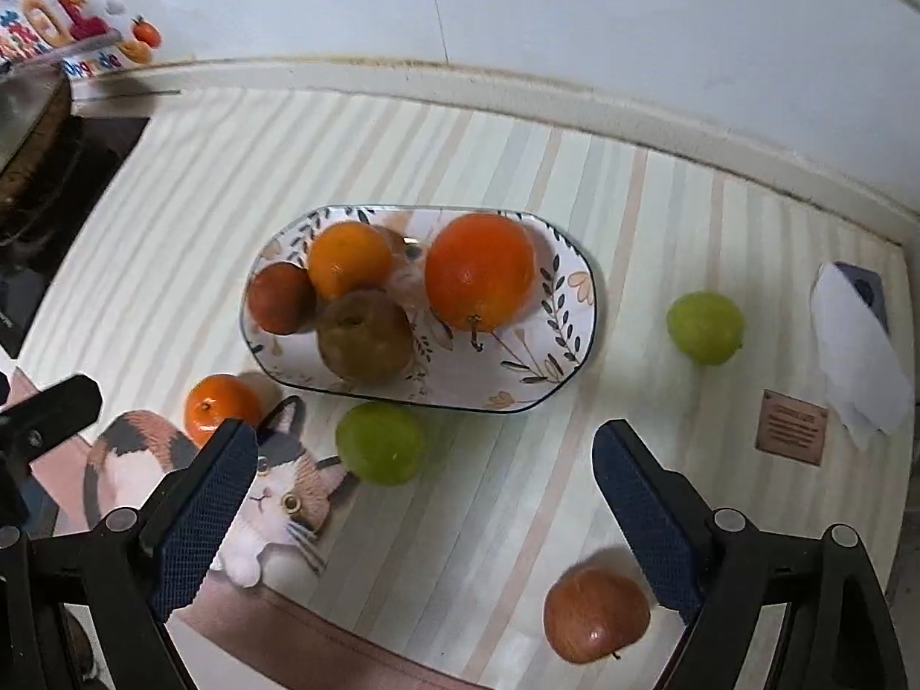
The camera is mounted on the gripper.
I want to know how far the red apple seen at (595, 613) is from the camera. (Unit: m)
About 0.204 meters.
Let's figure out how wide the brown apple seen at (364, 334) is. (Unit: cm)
My estimate is 6.3 centimeters.
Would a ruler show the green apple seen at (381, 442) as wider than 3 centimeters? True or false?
True
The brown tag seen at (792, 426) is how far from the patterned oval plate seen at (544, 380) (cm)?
Approximately 21.5 centimeters.
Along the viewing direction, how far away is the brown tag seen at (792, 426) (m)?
0.263 meters or so.
